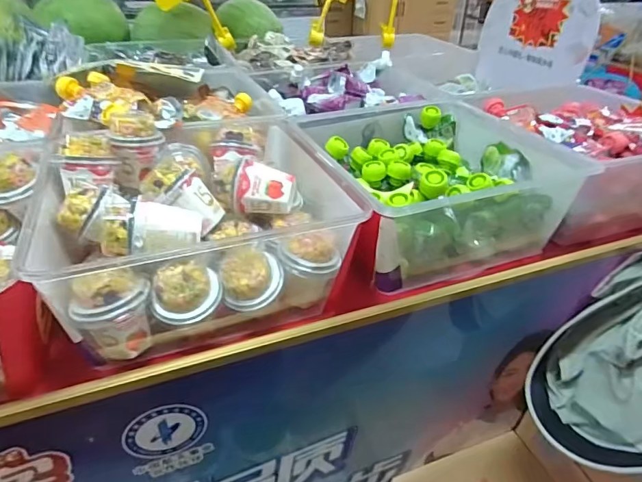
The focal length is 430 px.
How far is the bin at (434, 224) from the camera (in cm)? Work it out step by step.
Edge pixels: (296, 118), (600, 168)
Real size ≈ 43.9 cm
Size in the image = √((600 − 296)² + (168 − 118)²) = 308 px
Depth = focal length × real size / size in the image = 430 × 43.9 / 308 = 61.3 cm
